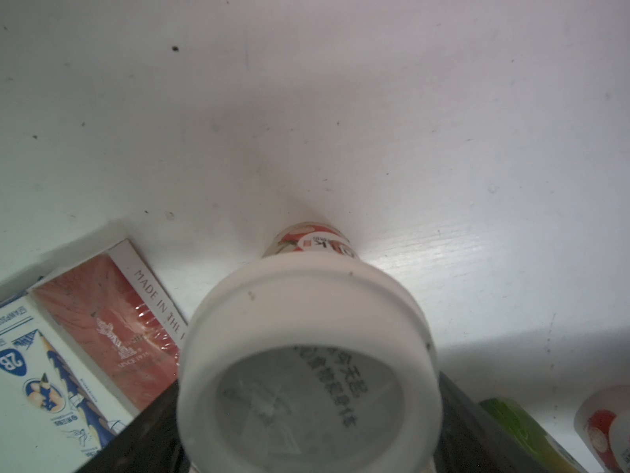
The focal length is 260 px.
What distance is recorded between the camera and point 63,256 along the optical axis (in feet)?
0.44

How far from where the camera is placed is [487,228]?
0.13 m

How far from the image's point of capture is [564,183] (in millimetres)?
119

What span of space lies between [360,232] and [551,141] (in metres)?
0.09

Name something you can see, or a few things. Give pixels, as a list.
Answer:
- standing cup [309, 369]

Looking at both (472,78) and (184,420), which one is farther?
(472,78)

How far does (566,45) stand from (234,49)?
0.419 ft

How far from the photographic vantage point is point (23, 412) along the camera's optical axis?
0.17 m

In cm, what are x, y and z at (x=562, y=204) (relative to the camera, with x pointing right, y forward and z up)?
(11.4, 12.2, 1.4)

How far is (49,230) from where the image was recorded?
0.421ft

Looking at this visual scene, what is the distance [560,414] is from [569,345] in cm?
5.6

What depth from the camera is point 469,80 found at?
4.14 inches

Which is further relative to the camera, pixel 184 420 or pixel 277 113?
pixel 277 113

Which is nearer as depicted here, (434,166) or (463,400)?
(463,400)

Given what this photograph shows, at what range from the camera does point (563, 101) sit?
108 millimetres

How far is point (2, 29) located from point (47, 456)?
9.57 inches

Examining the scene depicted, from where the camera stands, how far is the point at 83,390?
14.1 centimetres

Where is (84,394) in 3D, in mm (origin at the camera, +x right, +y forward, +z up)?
(-123, 142, -79)
